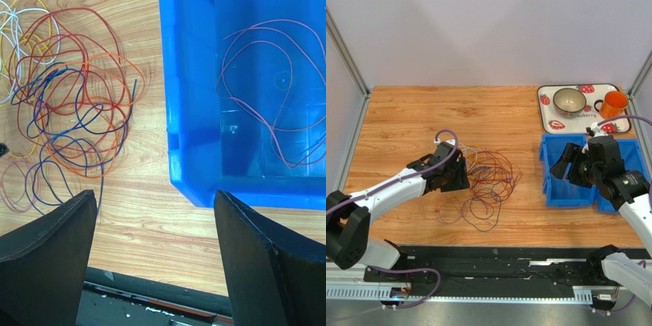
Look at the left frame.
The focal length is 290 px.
tool tip to the blue bin at (x=189, y=101) - 10.4 centimetres.
